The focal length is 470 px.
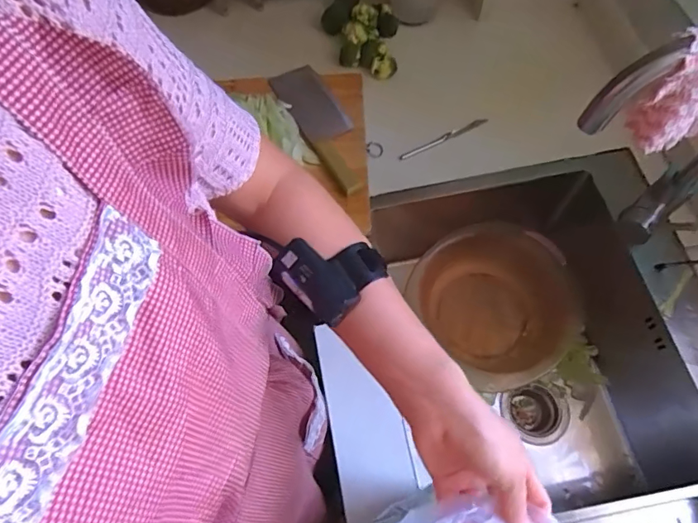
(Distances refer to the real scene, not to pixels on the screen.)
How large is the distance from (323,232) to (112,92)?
212 millimetres

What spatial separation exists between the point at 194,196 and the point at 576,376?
73.5 centimetres

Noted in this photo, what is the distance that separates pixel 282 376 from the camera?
438mm

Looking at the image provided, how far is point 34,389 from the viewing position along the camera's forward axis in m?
0.18

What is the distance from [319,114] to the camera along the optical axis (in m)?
0.76

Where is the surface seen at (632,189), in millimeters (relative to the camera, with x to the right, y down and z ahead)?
(420, -106, 690)

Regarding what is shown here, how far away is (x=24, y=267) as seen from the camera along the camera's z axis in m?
0.18

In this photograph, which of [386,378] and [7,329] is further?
[386,378]

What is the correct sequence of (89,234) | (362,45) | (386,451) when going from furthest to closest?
(362,45)
(386,451)
(89,234)

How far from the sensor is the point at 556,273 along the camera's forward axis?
2.612 ft

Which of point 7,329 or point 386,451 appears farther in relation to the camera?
point 386,451

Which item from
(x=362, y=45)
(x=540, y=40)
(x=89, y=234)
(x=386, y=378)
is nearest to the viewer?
(x=89, y=234)

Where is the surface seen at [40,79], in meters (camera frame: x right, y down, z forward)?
(-0.123, -0.073, 0.186)

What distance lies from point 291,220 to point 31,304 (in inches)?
8.79

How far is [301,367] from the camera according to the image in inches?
19.77

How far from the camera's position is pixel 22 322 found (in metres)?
0.18

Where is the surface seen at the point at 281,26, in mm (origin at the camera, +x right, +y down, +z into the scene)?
(-128, -445, 881)

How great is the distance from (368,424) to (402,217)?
42.3cm

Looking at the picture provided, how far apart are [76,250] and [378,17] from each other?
0.79m

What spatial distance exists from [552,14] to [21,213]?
95.7cm

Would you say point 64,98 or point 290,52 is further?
point 290,52

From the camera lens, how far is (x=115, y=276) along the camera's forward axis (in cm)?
21.2

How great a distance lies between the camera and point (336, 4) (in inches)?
33.34
